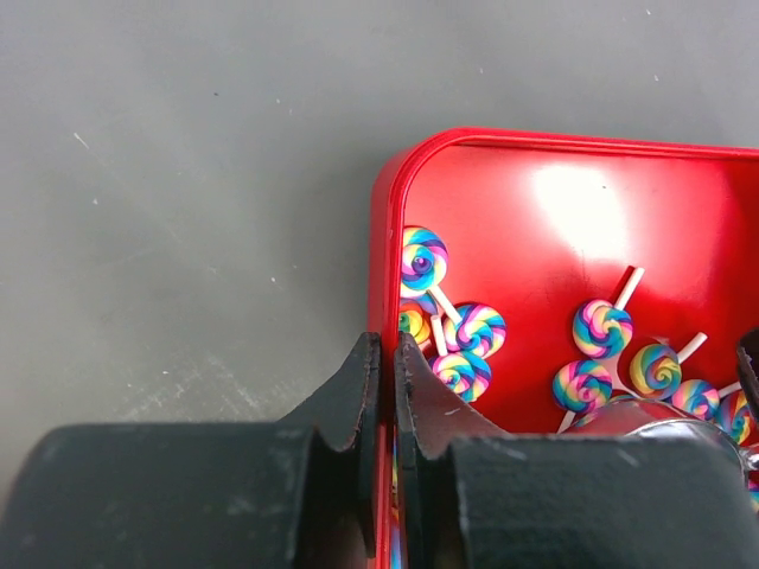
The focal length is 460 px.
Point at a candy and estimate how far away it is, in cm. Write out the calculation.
Location: (603, 328)
Opposite edges: (574, 317), (627, 345)
Span in pixels = √((627 − 574)² + (345 − 317)²) = 60 px
Actual span ≈ 2.5 cm
Distance from the camera = focal length × actual span ÷ span in pixels = 460 × 2.5 ÷ 60 = 19.2 cm
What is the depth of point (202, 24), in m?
0.173
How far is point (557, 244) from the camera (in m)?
0.186
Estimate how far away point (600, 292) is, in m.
0.191
